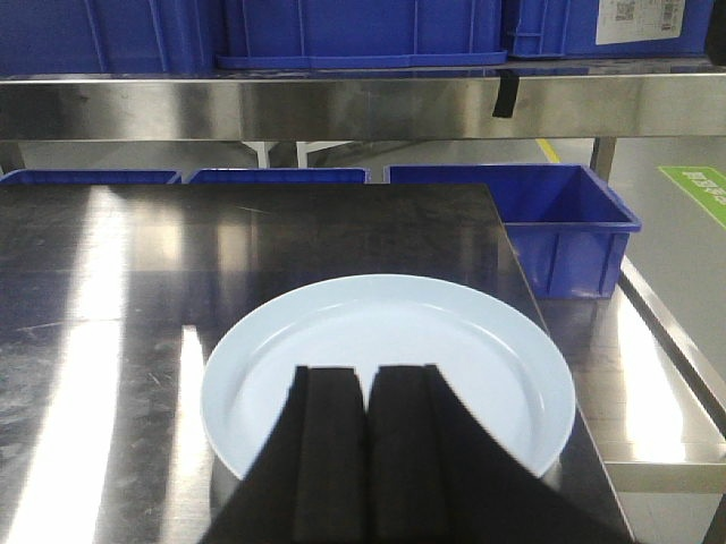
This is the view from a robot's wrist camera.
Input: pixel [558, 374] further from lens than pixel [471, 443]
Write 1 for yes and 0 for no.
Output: 1
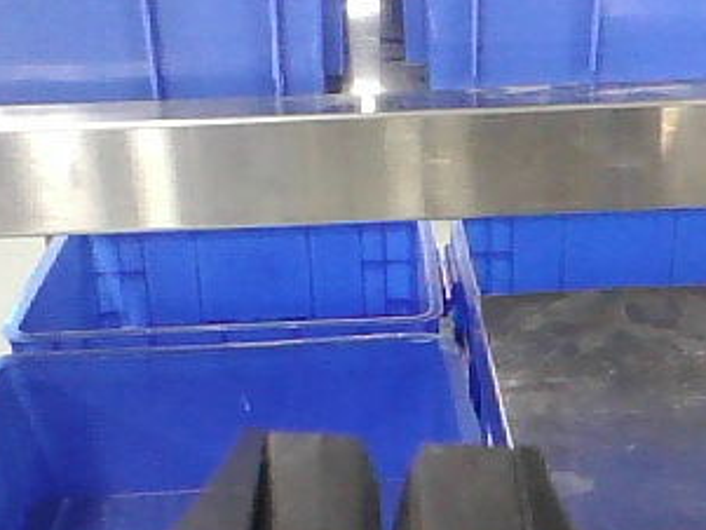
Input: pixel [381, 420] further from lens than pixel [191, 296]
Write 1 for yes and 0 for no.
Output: 0
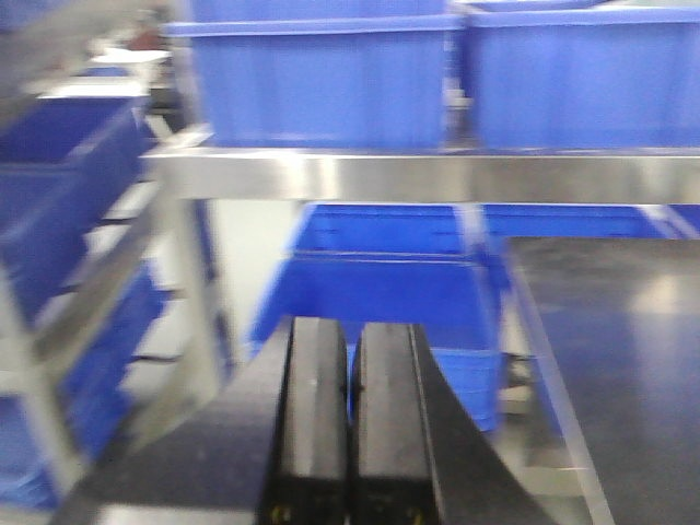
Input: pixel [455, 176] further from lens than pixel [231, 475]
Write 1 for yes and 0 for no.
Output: 1
